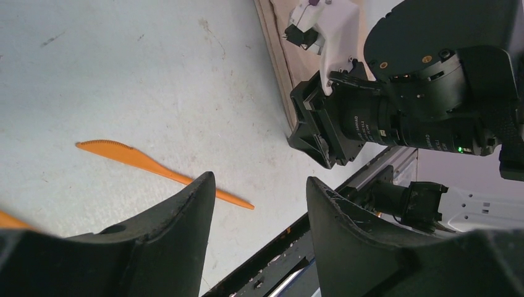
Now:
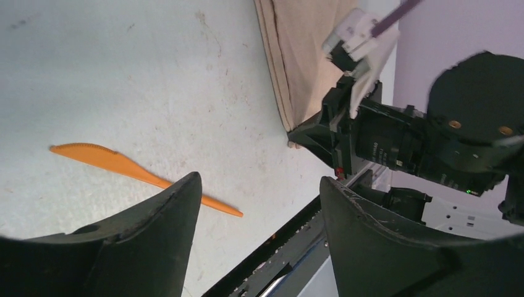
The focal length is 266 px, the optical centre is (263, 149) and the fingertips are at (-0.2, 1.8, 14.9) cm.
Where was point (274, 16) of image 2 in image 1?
[274, 17]
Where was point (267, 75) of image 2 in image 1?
[271, 73]
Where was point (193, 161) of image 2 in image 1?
[203, 156]
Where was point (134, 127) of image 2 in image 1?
[147, 125]
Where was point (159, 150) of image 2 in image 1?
[171, 146]
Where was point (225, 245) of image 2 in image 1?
[238, 236]
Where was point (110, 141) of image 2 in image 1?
[126, 138]
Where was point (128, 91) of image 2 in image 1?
[140, 93]
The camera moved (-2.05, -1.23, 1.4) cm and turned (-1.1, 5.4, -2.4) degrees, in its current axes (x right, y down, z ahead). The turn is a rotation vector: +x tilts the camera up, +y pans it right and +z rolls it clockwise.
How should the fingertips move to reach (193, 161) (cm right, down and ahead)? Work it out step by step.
In image 1: (203, 156)
Lens distortion: small
Without the rotation = (203, 156) rotated by (1.1, -5.4, 2.4) degrees = (176, 148)
Disparity in x = 176 − 193 = -17 px
Pixels from centre = 176 − 263 = -87 px
Depth = (focal length × move right − pixels from centre × move ahead) ÷ disparity = (266 × (-2.05) − (-87) × 1.4) ÷ (-17) = (-545.3 − (-121.8)) ÷ (-17) = -423.5 ÷ (-17) = 24.9 cm
Right of the camera = (x − centre x) × depth ÷ focal length = (193 − 263) × 24.9 ÷ 266 = -6.6 cm
Down from the camera = (y − centre y) × depth ÷ focal length = (161 − 149) × 24.9 ÷ 266 = 1.1 cm
Offset = (right, down, depth) − fingertips = (-6.6, 1.1, 24.9) − (-0.2, 1.8, 14.9) = (-6.4, -0.7, 10.0) cm
Between the fingers? no
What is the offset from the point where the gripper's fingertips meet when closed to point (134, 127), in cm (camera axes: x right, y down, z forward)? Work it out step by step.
In image 1: (147, 125)
Lens distortion: small
Without the rotation = (147, 125) rotated by (1.1, -5.4, 2.4) degrees = (117, 113)
Disparity in x = 117 − 134 = -17 px
Pixels from centre = 117 − 263 = -146 px
Depth = (focal length × move right − pixels from centre × move ahead) ÷ disparity = (266 × (-2.05) − (-146) × 1.4) ÷ (-17) = (-545.3 − (-204.4)) ÷ (-17) = -340.9 ÷ (-17) = 20.1 cm
Right of the camera = (x − centre x) × depth ÷ focal length = (134 − 263) × 20.1 ÷ 266 = -9.7 cm
Down from the camera = (y − centre y) × depth ÷ focal length = (127 − 149) × 20.1 ÷ 266 = -1.7 cm
Offset = (right, down, depth) − fingertips = (-9.7, -1.7, 20.1) − (-0.2, 1.8, 14.9) = (-9.5, -3.5, 5.2) cm
Between the fingers? no
